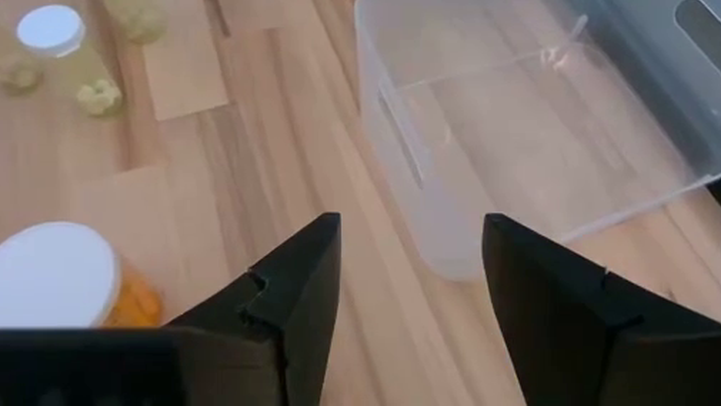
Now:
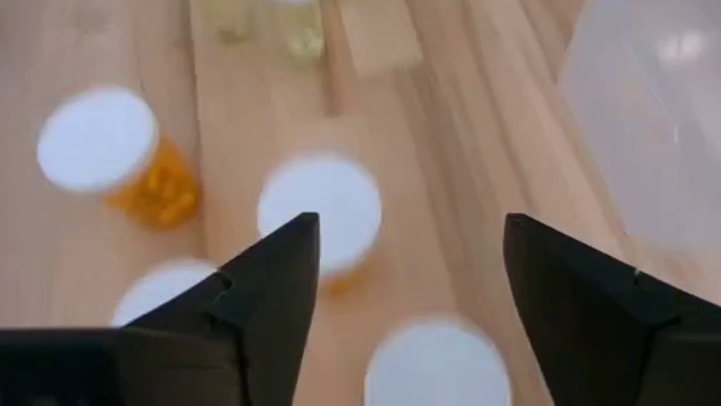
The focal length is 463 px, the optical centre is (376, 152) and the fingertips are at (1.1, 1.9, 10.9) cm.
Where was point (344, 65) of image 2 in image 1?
[144, 113]
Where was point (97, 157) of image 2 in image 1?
out of view
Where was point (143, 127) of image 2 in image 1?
out of view
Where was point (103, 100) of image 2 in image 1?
out of view
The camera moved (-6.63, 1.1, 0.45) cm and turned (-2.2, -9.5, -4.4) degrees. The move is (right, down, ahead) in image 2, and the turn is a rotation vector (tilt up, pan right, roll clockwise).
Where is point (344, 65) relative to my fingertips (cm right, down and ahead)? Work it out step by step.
Match in image 1: (144, 113)
Lens distortion: small
With the camera's turn undone = (144, 113) rotated by (2.2, 9.5, 4.4) degrees = (237, 84)
Disparity in x = 237 − 344 = -107 px
Pixels from centre = 237 − 376 = -139 px
Depth = (focal length × move right − pixels from centre × move ahead) ÷ disparity = (463 × (-6.63) − (-139) × 0.45) ÷ (-107) = (-3069.69 − (-62.55)) ÷ (-107) = -3007.14 ÷ (-107) = 28.1 cm
Right of the camera = (x − centre x) × depth ÷ focal length = (344 − 376) × 28.1 ÷ 463 = -1.9 cm
Down from the camera = (y − centre y) × depth ÷ focal length = (65 − 152) × 28.1 ÷ 463 = -5.3 cm
From the fingertips = (right, down, depth) − fingertips = (-1.9, -5.3, 28.1) − (1.1, 1.9, 10.9) = (-3.0, -7.2, 17.2) cm
Between the fingers? no
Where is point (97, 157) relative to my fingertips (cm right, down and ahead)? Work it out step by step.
Match in image 1: out of view, so can't triangulate
Depth ≈ 17.9 cm
Right of the camera = (x − centre x) × depth ÷ focal length = (97 − 376) × 17.9 ÷ 463 = -10.8 cm
Down from the camera = (y − centre y) × depth ÷ focal length = (157 − 152) × 17.9 ÷ 463 = 0.2 cm
From the fingertips = (right, down, depth) − fingertips = (-10.8, 0.2, 17.9) − (1.1, 1.9, 10.9) = (-11.9, -1.7, 7.0) cm
Between the fingers? no
